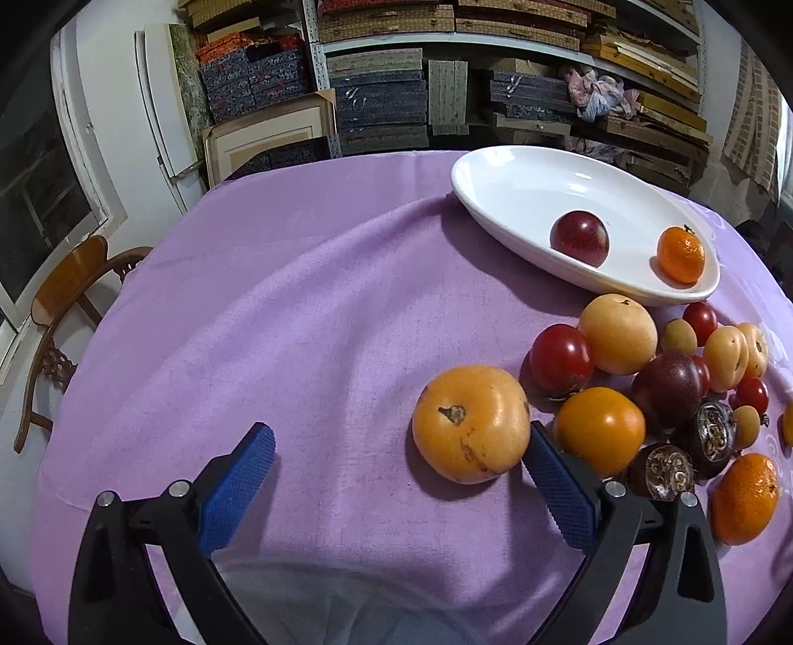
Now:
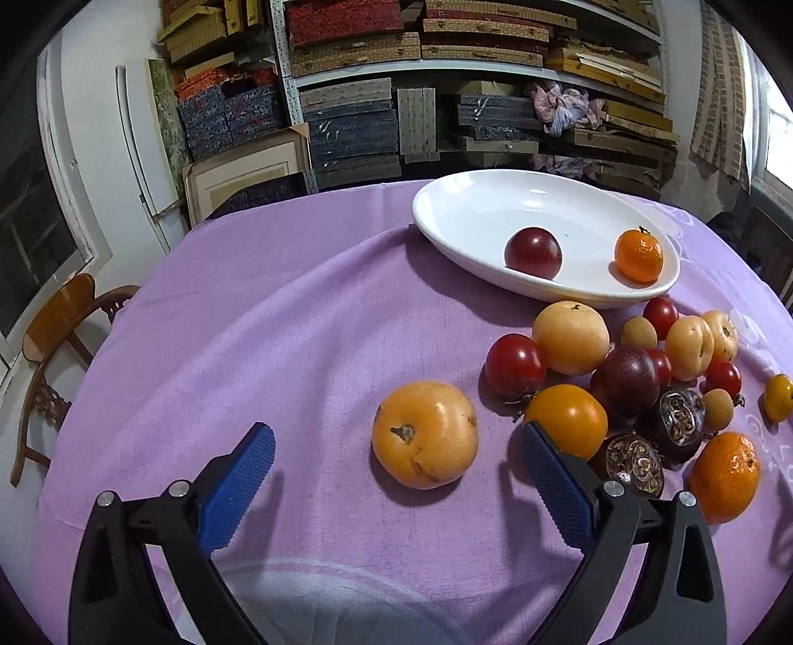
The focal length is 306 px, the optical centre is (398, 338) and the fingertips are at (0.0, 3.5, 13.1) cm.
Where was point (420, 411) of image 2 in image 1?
[472, 391]
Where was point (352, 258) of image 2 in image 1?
[386, 224]
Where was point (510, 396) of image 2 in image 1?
[554, 391]
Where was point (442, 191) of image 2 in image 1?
[482, 162]
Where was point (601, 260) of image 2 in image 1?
[642, 254]
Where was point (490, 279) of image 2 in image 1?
[534, 260]
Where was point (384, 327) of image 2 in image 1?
[419, 302]
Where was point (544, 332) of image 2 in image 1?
[594, 326]
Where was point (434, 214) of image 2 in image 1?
[474, 186]
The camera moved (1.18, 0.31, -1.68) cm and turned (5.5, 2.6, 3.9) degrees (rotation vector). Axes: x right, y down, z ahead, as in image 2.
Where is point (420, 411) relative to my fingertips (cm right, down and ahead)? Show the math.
In image 1: (472, 391)
Lens distortion: small
Without the rotation = (472, 391) rotated by (-5.5, -2.6, -3.9) degrees = (463, 416)
Shift in x = 463 - 420 = 43 px
Pixels from centre = 463 - 398 = 65 px
Depth = (focal length · move right - pixels from centre · move ahead) / shift = (306 · 1.18 - 65 · (-1.68)) / 43 = (361.08 - (-109.2)) / 43 = 470.28 / 43 = 10.9 cm
Right of the camera = (x - centre x) · depth / focal length = (420 - 398) · 10.9 / 306 = 0.8 cm
Down from the camera = (y - centre y) · depth / focal length = (411 - 338) · 10.9 / 306 = 2.6 cm
From the fingertips = (right, down, depth) - fingertips = (0.8, 2.6, 10.9) - (0.0, 3.5, 13.1) = (0.8, -0.9, -2.2) cm
Between the fingers? maybe
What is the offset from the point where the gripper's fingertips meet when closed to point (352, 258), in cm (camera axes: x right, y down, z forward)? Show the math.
In image 1: (386, 224)
Lens distortion: small
Without the rotation = (386, 224) rotated by (-5.5, -2.6, -3.9) degrees = (366, 258)
Shift in x = 366 - 352 = 14 px
Pixels from centre = 366 - 398 = -32 px
Depth = (focal length · move right - pixels from centre · move ahead) / shift = (306 · 1.18 - (-32) · (-1.68)) / 14 = (361.08 - 53.76) / 14 = 307.32 / 14 = 22.0 cm
Right of the camera ≈ -3.4 cm
Down from the camera ≈ -5.9 cm
From the fingertips = (right, down, depth) - fingertips = (-3.4, -5.9, 22.0) - (0.0, 3.5, 13.1) = (-3.4, -9.4, 8.9) cm
Between the fingers? no
